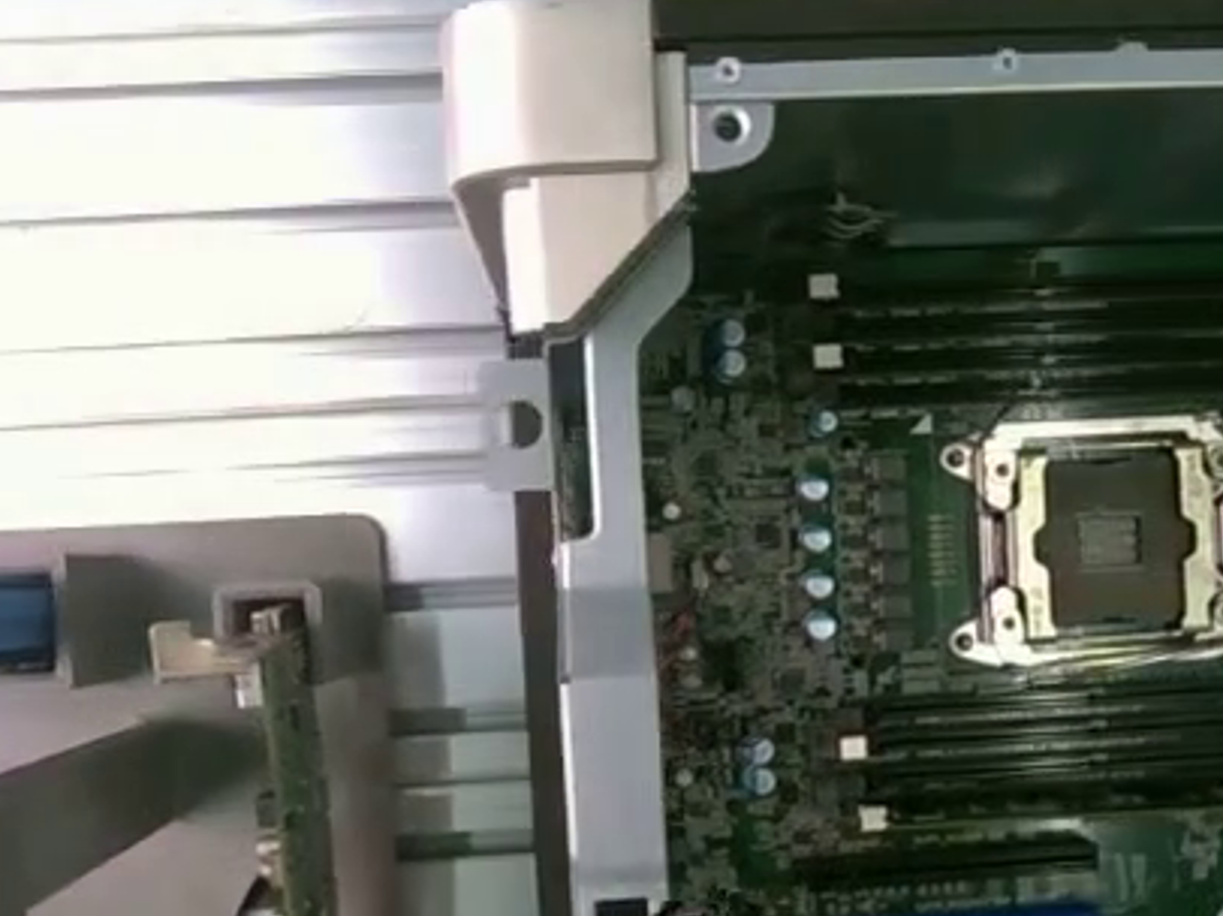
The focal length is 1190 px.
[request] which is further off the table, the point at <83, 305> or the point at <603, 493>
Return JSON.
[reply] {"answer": "point at <603, 493>"}
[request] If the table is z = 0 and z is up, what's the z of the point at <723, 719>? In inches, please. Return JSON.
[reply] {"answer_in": 0.7}
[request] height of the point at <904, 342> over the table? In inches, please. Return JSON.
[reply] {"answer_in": 0.7}
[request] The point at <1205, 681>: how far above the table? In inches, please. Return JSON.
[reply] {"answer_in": 0.6}
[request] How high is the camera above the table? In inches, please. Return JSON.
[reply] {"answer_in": 14.7}
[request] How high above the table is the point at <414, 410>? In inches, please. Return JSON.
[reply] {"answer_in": 0.0}
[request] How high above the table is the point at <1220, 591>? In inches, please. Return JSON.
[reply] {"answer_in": 0.7}
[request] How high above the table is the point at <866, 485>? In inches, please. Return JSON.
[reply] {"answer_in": 0.6}
